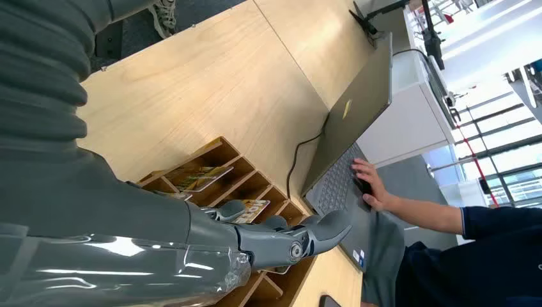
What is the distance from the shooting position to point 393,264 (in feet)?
2.67

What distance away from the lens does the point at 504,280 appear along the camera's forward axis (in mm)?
629

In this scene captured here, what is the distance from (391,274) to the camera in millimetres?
800

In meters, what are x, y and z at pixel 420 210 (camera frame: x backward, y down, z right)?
(-0.726, 0.142, 0.400)

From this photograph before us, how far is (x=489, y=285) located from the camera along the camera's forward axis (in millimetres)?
644

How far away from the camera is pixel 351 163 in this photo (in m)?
0.68

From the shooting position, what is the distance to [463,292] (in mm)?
678

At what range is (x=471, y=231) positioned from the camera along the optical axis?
2.364 feet

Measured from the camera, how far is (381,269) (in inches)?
31.27
